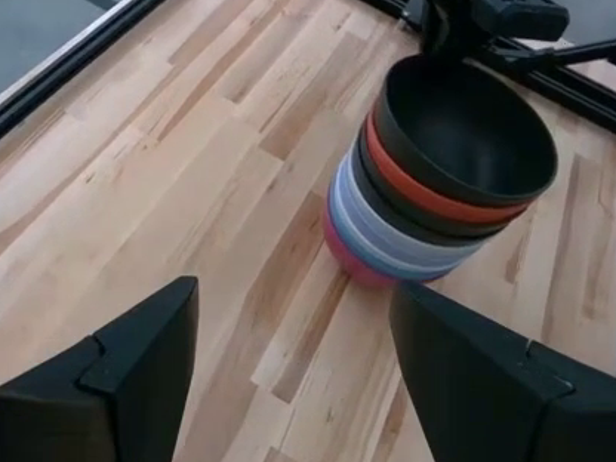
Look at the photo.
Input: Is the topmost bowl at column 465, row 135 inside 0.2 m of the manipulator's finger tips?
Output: no
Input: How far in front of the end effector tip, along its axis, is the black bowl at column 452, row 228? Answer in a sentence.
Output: Projected onto the approach axis, the distance from the fingertips to the black bowl at column 452, row 228 comes to 0.258 m.
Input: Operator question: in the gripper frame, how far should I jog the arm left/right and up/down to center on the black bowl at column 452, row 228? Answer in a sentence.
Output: The sideways and vertical offset from the gripper's axis to the black bowl at column 452, row 228 is 0.142 m right and 0.081 m down.
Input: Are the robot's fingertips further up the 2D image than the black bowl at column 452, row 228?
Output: No.
